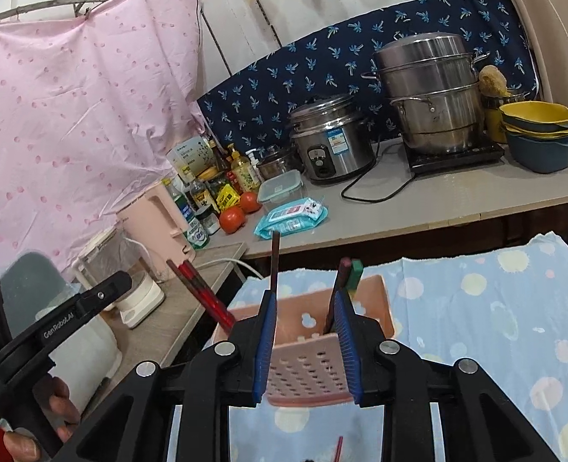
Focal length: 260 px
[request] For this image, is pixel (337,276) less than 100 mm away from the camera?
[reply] No.
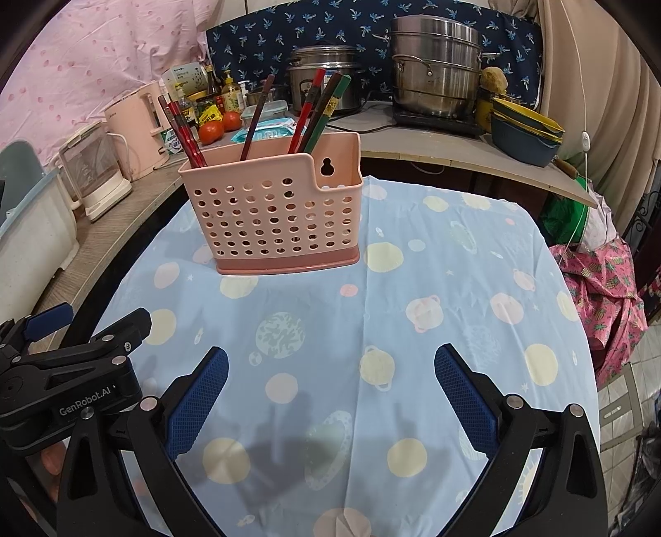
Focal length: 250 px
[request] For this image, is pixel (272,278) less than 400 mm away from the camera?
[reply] Yes.
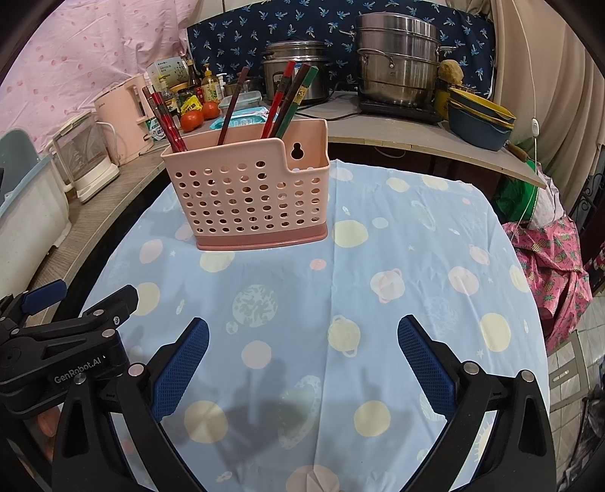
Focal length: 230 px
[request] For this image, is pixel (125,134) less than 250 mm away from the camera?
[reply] No.
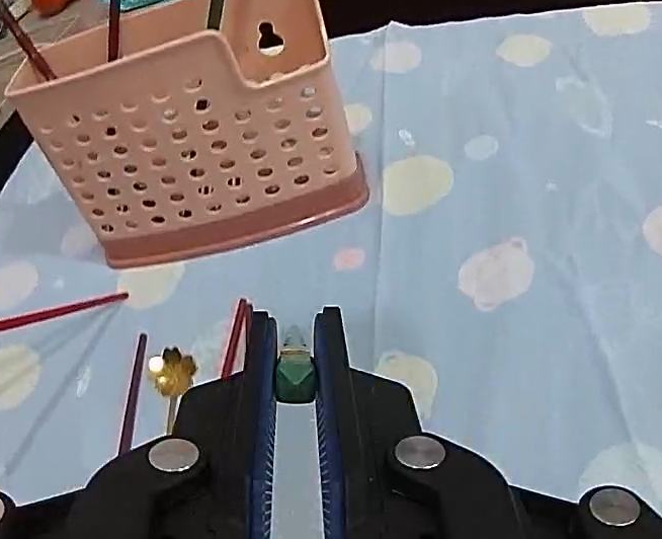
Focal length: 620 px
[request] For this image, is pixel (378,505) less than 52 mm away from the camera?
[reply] No.
